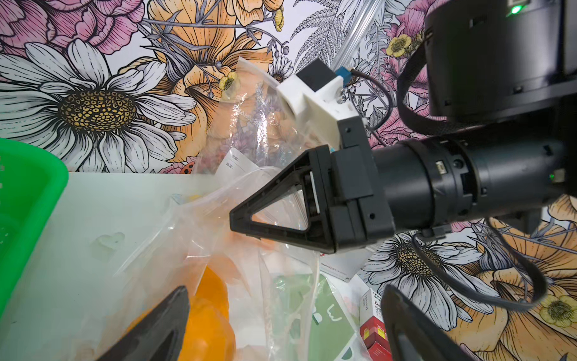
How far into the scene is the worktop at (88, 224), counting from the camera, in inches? The worktop at (88, 224) sits about 14 in away.
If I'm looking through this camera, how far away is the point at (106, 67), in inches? About 14 in from the camera.
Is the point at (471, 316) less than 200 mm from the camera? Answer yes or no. No
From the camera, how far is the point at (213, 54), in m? Close to 0.45 m.
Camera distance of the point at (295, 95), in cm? 18 cm.
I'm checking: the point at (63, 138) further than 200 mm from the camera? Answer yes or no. Yes
